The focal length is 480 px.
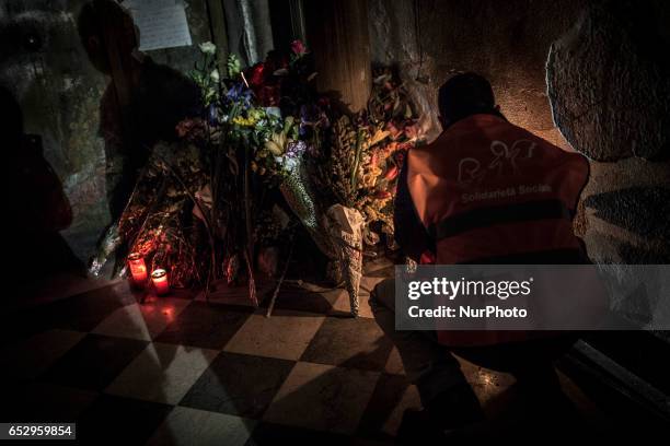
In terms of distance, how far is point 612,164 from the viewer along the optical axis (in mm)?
2742

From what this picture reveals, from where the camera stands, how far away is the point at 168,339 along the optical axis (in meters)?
3.62

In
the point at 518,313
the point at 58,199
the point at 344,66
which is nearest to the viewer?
the point at 518,313

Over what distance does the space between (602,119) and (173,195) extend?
3491mm

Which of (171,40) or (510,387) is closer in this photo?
(510,387)

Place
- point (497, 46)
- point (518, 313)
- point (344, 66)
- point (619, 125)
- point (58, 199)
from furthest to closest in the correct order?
point (58, 199)
point (344, 66)
point (497, 46)
point (619, 125)
point (518, 313)

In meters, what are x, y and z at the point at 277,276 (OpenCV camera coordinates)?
(-0.53, 0.49, 4.43)

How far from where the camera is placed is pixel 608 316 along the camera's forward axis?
2.20 metres

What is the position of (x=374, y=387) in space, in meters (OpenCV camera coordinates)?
(0.24, 1.00, 2.91)

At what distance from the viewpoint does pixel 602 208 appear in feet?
9.49

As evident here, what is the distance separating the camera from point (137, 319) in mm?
3926

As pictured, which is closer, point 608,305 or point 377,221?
point 608,305

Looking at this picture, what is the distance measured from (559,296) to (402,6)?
3.02 m

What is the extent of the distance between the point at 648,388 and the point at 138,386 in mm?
3017

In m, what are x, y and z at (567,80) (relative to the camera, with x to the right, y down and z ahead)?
(1.37, -0.84, 2.84)

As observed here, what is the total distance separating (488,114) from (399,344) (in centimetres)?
122

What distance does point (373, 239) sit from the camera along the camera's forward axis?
4.13 metres

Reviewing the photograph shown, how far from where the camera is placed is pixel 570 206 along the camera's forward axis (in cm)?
207

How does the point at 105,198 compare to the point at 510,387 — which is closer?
the point at 510,387

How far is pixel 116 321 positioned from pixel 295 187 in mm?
1820

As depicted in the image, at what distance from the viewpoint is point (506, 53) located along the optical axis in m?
3.23

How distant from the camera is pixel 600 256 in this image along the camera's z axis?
300cm

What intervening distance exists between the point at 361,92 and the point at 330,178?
0.92 metres
